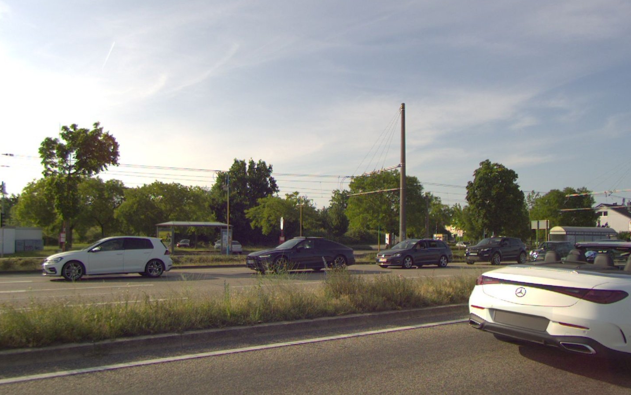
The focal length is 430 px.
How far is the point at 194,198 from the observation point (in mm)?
46058

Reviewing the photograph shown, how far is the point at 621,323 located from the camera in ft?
14.8

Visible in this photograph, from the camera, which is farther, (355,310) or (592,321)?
(355,310)

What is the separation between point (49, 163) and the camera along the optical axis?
61.8 ft

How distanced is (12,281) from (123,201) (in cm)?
3257

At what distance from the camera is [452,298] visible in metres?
4.52

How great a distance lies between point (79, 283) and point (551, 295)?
38.3 feet

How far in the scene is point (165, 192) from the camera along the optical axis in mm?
42939

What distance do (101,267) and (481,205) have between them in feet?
91.1

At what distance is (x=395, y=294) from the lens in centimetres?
762

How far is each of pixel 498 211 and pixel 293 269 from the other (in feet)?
71.2

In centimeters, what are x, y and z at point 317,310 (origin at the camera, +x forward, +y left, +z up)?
(670, -3, -169)

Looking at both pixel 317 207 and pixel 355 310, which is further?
pixel 317 207

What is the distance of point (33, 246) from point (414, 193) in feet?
143

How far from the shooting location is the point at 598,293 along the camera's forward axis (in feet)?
14.5

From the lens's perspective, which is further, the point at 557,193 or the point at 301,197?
the point at 557,193

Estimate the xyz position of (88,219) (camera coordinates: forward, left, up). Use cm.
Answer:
(5453, 2983, -279)

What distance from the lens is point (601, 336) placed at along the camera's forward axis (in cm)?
430

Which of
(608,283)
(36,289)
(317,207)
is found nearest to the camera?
(608,283)

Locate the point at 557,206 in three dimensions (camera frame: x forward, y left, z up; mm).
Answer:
(64680, -33913, -1342)

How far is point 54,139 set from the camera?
19637mm

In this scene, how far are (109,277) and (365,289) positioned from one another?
9.59 meters

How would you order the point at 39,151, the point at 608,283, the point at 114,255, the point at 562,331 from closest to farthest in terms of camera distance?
the point at 562,331 → the point at 608,283 → the point at 114,255 → the point at 39,151
